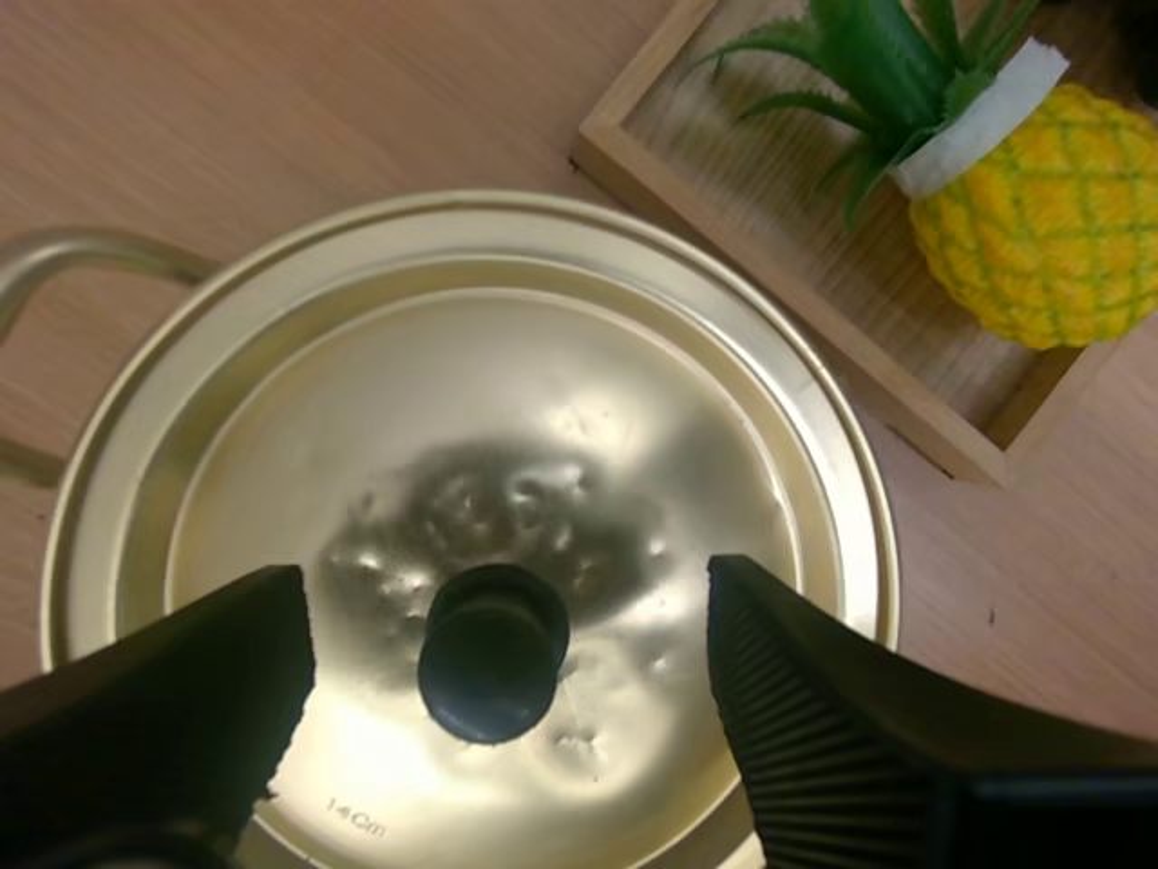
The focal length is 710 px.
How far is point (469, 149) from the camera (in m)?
0.205
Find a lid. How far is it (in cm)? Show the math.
Pixel: (451, 417)
Endpoints: (53, 529), (892, 529)
Apparent span = 892 - 53 = 839 px
True span ~ 16.3 cm
Distance from the camera = focal length * true span / apparent span = 710 * 16.3 / 839 = 13.8 cm
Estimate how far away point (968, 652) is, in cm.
23.3
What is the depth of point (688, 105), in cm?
20.3
